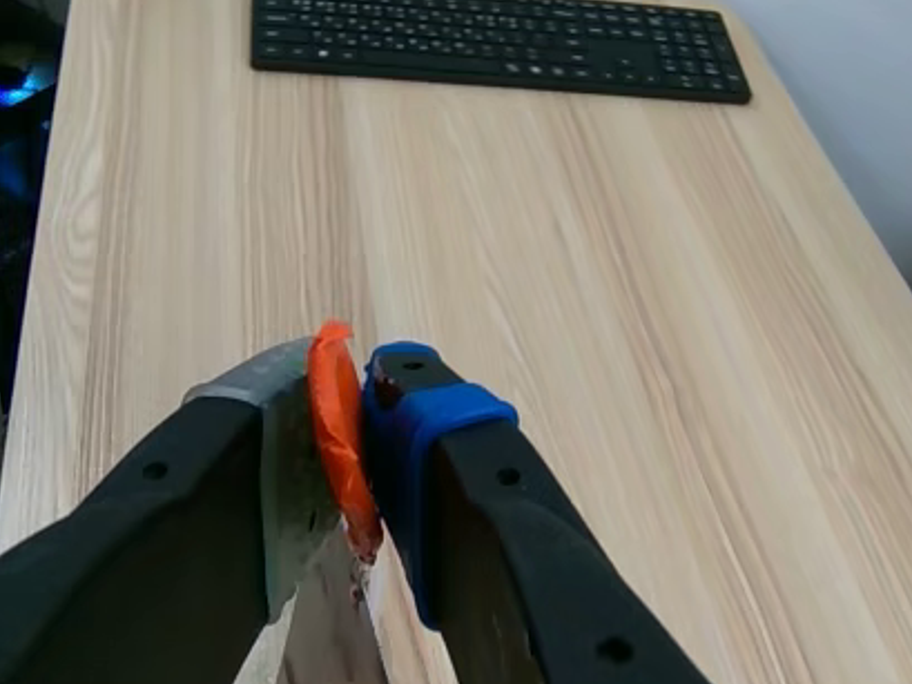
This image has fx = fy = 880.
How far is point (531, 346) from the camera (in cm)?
54.0
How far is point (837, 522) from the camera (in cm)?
49.6
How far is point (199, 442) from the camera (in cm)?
9.5
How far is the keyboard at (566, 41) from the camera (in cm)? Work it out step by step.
Physical span ~ 40.8 cm
Opposite edges: (253, 19), (738, 54)
Apparent span = sqrt((738 - 253)**2 + (54 - 19)**2) = 486 px
Distance from the camera = focal length * physical span / apparent span = 880 * 40.8 / 486 = 73.9 cm
